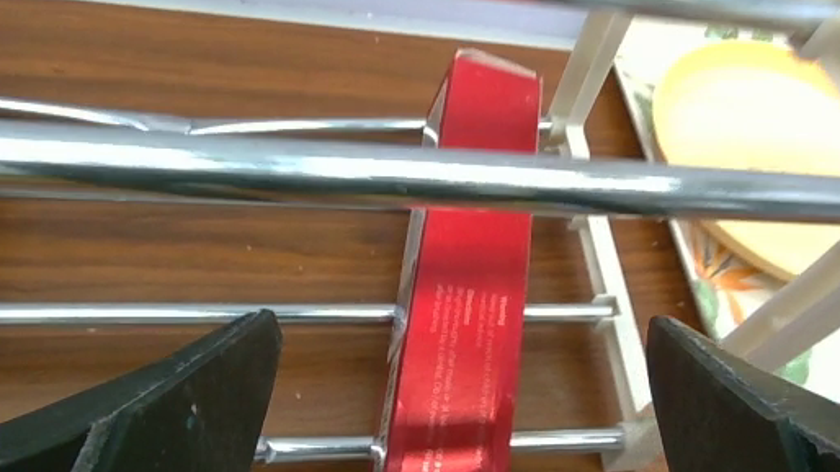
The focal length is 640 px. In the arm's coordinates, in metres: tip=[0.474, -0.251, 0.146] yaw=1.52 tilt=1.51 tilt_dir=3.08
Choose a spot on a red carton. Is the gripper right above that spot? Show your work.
Red carton: pixel (456, 374)
Going straight down, the gripper lands at: (460, 337)
Offset right in the image ≈ 0.008 m
Offset up in the image ≈ 0.018 m (measured in the arm's xy plane; from this camera angle, the point appears below the landing spot)
Image right, in the arm's axes = (cos(yaw), sin(yaw)) = (cos(1.52), sin(1.52)) = (0.051, 0.999)
Image up, in the arm's axes = (-sin(yaw), cos(yaw)) = (-0.999, 0.051)
Move = offset right × image right + offset up × image up = 0.008 × (0.051, 0.999) + 0.018 × (-0.999, 0.051) = (-0.018, 0.009) m
Target = tip + move = (0.474, -0.251) + (-0.018, 0.009) = (0.456, -0.242) m
Distance to move = √((-0.018)² + 0.009²) = 0.02012 m
Lined up (within 0.02 m)? 0.02012 ≥ 0.02, so no
